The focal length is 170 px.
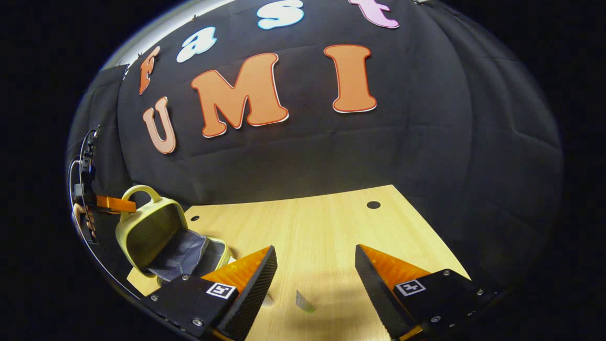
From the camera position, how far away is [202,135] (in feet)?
2.029

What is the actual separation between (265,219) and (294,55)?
707 millimetres

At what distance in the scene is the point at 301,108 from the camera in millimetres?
566

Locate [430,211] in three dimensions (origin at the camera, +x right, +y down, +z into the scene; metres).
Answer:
(0.624, 0.226, 0.632)

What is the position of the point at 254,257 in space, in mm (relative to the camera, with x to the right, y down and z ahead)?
(-43, 84, 124)

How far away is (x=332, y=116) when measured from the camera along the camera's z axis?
0.573 m

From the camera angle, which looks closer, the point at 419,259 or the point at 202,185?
the point at 419,259

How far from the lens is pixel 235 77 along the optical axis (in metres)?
0.509

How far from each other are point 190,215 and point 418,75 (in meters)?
1.302

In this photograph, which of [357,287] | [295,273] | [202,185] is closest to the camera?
[357,287]

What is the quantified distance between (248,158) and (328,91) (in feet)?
1.396

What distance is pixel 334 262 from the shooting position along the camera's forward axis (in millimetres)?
372

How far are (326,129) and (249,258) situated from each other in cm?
55.6

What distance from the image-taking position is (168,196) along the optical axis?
74.9 centimetres

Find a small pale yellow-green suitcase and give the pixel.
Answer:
(150, 233)

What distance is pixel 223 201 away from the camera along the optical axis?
783mm

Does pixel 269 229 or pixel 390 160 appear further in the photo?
pixel 390 160

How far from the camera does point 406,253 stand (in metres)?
0.329

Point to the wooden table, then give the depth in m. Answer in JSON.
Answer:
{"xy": [331, 227], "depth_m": 0.512}
